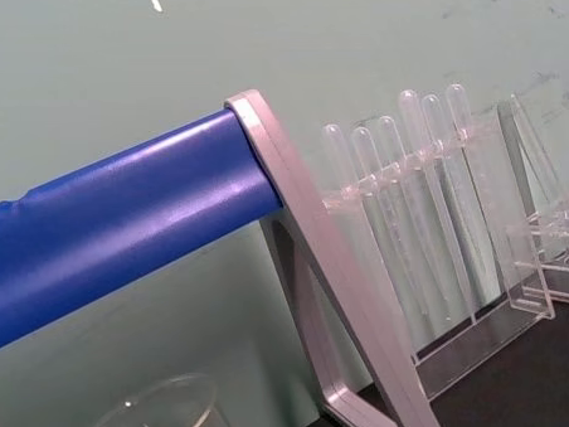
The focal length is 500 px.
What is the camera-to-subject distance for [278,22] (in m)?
0.498

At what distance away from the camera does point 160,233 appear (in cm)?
28.4

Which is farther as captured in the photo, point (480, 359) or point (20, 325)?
point (480, 359)

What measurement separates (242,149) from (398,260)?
275 mm

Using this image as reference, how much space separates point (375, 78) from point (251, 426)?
0.386 m

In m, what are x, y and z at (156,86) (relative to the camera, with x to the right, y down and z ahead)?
(-0.117, -0.116, 0.461)

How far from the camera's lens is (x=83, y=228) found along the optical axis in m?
0.270

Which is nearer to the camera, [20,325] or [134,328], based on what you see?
[20,325]

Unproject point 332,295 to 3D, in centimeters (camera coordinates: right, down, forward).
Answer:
(3.2, 5.3, 32.0)

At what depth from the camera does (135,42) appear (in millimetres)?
453

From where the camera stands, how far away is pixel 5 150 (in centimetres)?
42.0

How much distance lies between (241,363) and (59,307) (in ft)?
0.840

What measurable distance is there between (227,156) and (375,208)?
0.241 metres

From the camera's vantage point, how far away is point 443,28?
1.858ft

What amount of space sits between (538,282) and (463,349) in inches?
4.83

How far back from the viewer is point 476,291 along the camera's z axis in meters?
0.555

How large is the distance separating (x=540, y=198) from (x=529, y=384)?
0.933 ft

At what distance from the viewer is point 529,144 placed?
1.999 feet

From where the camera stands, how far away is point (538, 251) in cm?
56.2

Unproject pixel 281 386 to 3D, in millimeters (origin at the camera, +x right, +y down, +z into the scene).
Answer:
(-3, 177, 502)

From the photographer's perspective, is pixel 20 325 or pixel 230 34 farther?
pixel 230 34
